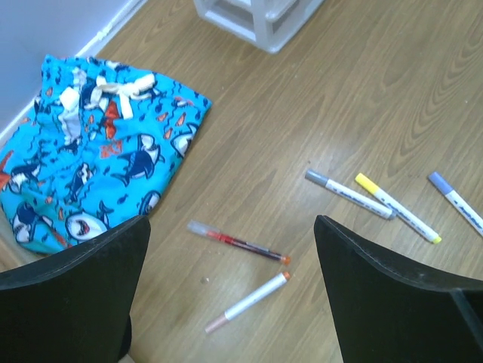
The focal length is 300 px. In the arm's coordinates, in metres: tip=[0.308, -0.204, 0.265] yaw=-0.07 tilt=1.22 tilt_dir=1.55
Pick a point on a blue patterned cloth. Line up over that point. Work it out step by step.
Blue patterned cloth: pixel (93, 158)
Spot straight below the gripper: (267, 264)
Offset right in the image ≈ -0.242 m
Offset up in the image ≈ 0.146 m
Image right, in the arm's axes = (cos(yaw), sin(yaw)) = (cos(-0.07), sin(-0.07)) = (0.998, -0.070)
Image up, in the arm's axes = (-sin(yaw), cos(yaw)) = (0.070, 0.998)
Move = offset right × image right + offset up × image up = -0.242 × (0.998, -0.070) + 0.146 × (0.070, 0.998) = (-0.231, 0.163) m
Target = tip + move = (0.308, -0.204) + (-0.231, 0.163) = (0.077, -0.041) m
Distance to move = √((-0.231)² + 0.163²) = 0.283 m
Lined up before moving (within 0.02 m)? 0.283 ≥ 0.02, so no
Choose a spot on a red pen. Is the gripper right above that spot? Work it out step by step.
Red pen: pixel (207, 231)
Spot straight below the gripper: (267, 264)
Offset right in the image ≈ -0.077 m
Offset up in the image ≈ 0.043 m
Image right, in the arm's axes = (cos(yaw), sin(yaw)) = (cos(-0.07), sin(-0.07)) = (0.998, -0.070)
Image up, in the arm's axes = (-sin(yaw), cos(yaw)) = (0.070, 0.998)
Move = offset right × image right + offset up × image up = -0.077 × (0.998, -0.070) + 0.043 × (0.070, 0.998) = (-0.074, 0.048) m
Target = tip + move = (0.308, -0.204) + (-0.074, 0.048) = (0.234, -0.156) m
Distance to move = √((-0.074)² + 0.048²) = 0.088 m
Lined up (within 0.02 m)? 0.088 ≥ 0.02, so no
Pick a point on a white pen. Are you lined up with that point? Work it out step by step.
White pen: pixel (378, 208)
Spot straight below the gripper: (267, 264)
Offset right in the image ≈ 0.144 m
Offset up in the image ≈ 0.064 m
Image right, in the arm's axes = (cos(yaw), sin(yaw)) = (cos(-0.07), sin(-0.07)) = (0.998, -0.070)
Image up, in the arm's axes = (-sin(yaw), cos(yaw)) = (0.070, 0.998)
Move = offset right × image right + offset up × image up = 0.144 × (0.998, -0.070) + 0.064 × (0.070, 0.998) = (0.148, 0.054) m
Target = tip + move = (0.308, -0.204) + (0.148, 0.054) = (0.456, -0.150) m
Distance to move = √(0.148² + 0.054²) = 0.158 m
Lined up (within 0.02 m)? 0.158 ≥ 0.02, so no
